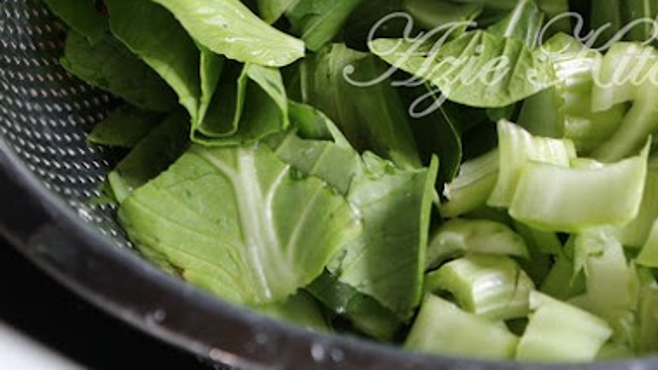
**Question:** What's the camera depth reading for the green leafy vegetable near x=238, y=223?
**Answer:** 16 in

